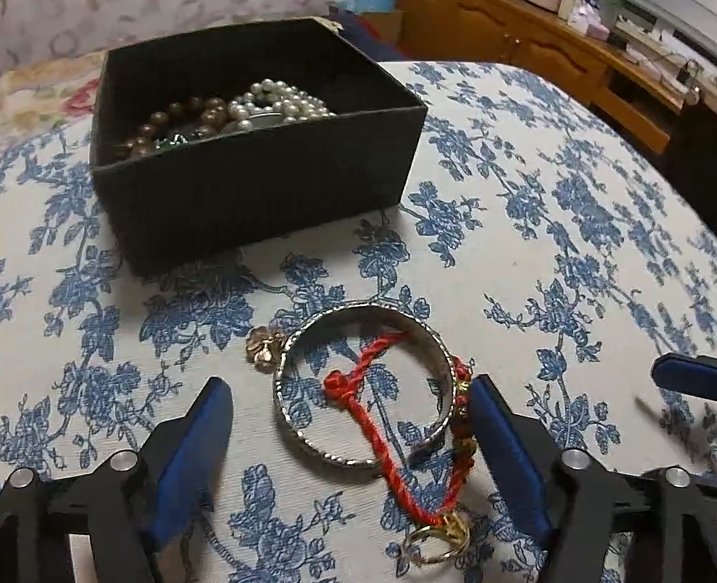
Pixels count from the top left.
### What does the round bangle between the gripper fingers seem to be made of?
Silver-coloured metal

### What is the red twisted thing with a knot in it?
A braided red cord

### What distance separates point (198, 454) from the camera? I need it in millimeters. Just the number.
86

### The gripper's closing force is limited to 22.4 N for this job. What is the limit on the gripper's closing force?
22.4 N

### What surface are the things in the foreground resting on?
They are on a white cloth with a blue floral pattern.

